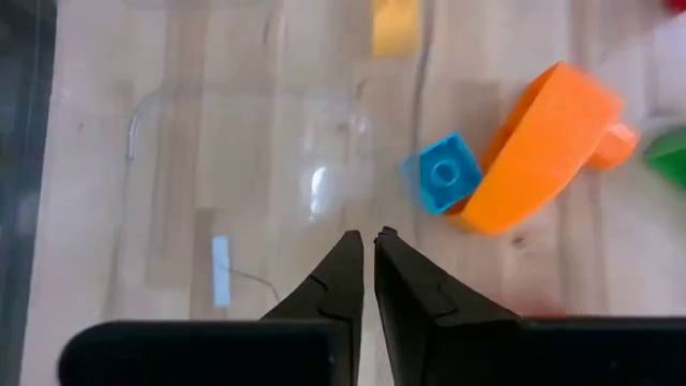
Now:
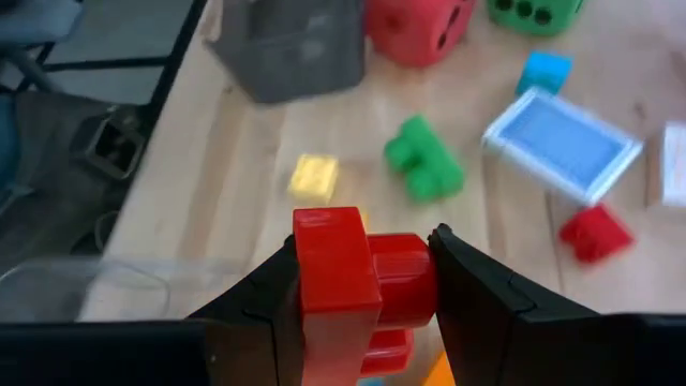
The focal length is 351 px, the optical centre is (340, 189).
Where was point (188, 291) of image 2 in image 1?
[196, 66]
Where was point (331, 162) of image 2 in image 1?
out of view
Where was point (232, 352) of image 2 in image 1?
on the gripper
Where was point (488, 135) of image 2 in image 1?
out of view
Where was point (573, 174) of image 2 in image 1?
out of view
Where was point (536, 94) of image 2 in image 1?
out of view
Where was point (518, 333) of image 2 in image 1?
on the gripper
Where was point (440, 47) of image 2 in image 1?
out of view
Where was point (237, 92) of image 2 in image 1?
out of view
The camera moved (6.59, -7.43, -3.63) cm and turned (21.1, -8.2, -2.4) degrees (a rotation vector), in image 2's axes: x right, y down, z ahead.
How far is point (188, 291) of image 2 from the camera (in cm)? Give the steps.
Match in image 1: (196, 66)
Lens distortion: small
Without the rotation = (196, 66) rotated by (-21.1, 8.2, 2.4) degrees = (261, 198)
Disparity in y = 198 - 291 = -93 px
Pixels from centre = 198 - 189 = 9 px
Depth = (focal length * move down - pixels from centre * move ahead) / disparity = (351 * (-7.43) - 9 * (-3.63)) / (-93) = (-2607.93 - (-32.67)) / (-93) = -2575.26 / (-93) = 27.7 cm
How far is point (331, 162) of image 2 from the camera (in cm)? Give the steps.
Match in image 1: out of view, so can't triangulate
Depth by eye: about 28.5 cm
